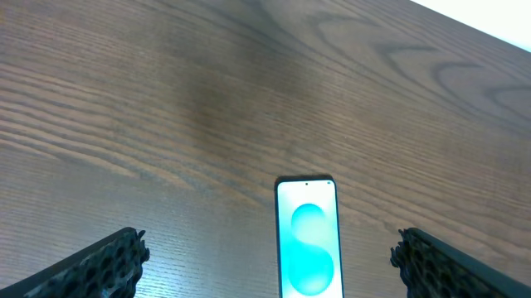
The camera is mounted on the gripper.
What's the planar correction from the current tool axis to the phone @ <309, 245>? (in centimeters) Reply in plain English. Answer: In the gripper's own frame, pointing the fingers straight at the phone @ <309, 245> calls for a shift of 4.8 centimeters right and 16.1 centimeters down.
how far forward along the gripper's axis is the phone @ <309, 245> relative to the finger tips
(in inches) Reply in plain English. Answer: The along-axis distance from the fingertips to the phone @ <309, 245> works out to 6.2 inches.
